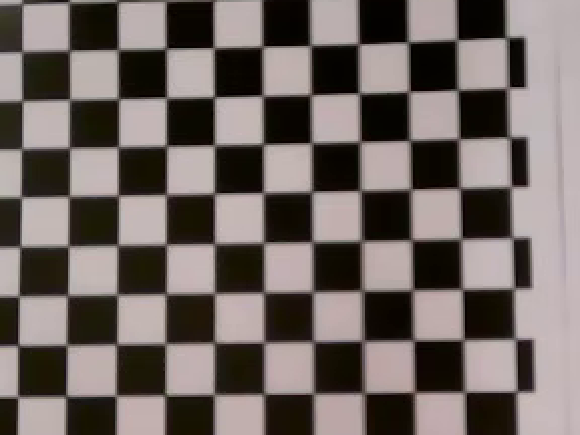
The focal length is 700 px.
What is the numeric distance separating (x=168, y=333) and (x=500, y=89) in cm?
6.0

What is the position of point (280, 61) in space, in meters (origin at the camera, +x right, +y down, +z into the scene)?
(-0.001, -0.023, 0.104)

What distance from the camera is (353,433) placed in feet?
0.325

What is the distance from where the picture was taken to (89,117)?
0.108 m

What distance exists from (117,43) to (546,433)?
8.4 centimetres

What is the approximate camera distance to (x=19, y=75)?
0.360 ft

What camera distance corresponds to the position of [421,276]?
0.325ft

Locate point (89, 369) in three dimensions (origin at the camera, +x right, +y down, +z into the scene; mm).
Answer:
(-29, 22, 105)

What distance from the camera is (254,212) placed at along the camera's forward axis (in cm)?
10.3

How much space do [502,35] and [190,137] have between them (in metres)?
0.048

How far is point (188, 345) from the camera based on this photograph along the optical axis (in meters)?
0.104

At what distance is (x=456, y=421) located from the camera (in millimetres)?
97

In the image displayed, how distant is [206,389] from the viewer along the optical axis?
10.3cm

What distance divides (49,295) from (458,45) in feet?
0.228

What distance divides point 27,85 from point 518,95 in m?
0.072

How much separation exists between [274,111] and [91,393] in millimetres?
49

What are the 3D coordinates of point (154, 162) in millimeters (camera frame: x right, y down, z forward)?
(-20, -8, 106)

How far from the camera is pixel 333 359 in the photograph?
0.100m
